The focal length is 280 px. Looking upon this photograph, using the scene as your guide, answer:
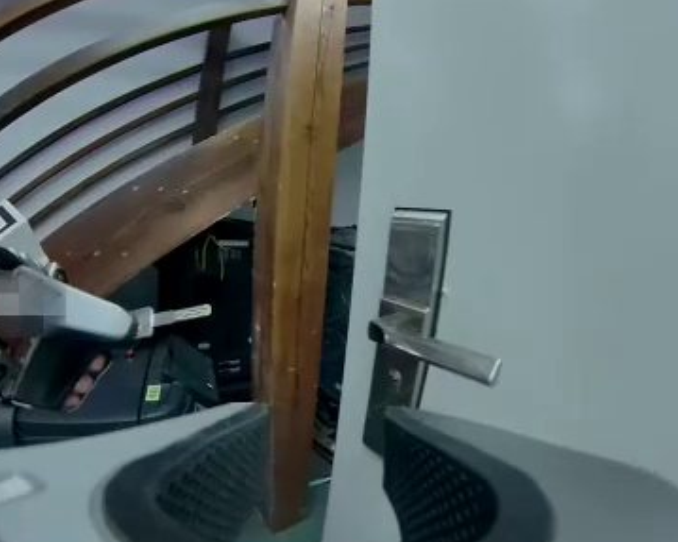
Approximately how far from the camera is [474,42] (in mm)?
229

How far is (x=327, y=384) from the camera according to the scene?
1272 mm

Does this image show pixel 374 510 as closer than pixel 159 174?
Yes

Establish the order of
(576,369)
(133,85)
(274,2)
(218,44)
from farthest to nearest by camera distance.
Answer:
(218,44), (133,85), (274,2), (576,369)

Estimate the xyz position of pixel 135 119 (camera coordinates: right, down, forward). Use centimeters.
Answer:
(-127.4, -95.4, 141.7)

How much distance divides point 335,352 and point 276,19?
1.221 metres

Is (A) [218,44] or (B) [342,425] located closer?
(B) [342,425]

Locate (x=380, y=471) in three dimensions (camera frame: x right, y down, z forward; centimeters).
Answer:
(6.2, 28.7, 36.1)

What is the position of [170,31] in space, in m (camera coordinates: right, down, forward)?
(-0.351, -0.511, 0.437)

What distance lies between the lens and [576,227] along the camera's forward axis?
0.192 m

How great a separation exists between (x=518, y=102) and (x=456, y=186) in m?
0.098

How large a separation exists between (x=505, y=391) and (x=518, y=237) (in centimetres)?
14.4

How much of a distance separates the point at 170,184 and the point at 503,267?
2.243 feet

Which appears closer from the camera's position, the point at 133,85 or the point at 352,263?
the point at 352,263

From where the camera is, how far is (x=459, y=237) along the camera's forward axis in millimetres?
271

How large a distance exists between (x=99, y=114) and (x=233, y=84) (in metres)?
0.931

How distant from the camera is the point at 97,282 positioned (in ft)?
1.753

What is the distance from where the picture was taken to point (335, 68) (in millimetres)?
629

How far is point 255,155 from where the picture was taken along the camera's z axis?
708 millimetres

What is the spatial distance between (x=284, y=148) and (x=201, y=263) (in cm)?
65.7

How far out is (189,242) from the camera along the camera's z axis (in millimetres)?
1049

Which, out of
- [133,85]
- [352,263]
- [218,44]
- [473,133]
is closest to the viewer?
[473,133]

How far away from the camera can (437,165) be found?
28.1 centimetres
